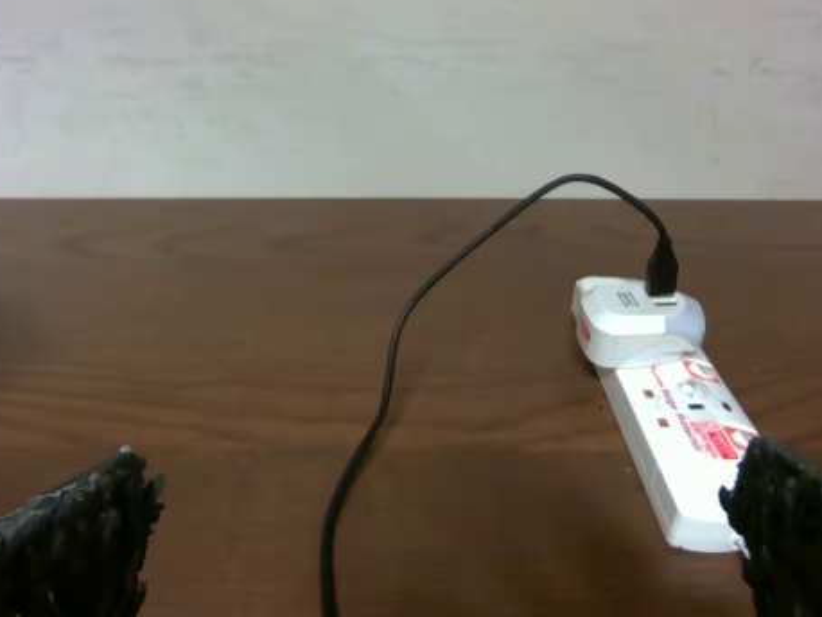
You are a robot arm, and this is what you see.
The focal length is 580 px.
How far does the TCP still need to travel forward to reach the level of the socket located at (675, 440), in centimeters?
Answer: Estimated 16.3 centimeters.
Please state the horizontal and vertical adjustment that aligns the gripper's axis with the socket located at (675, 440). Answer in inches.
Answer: The gripper should go 4.9 inches to the right and 4.6 inches down.
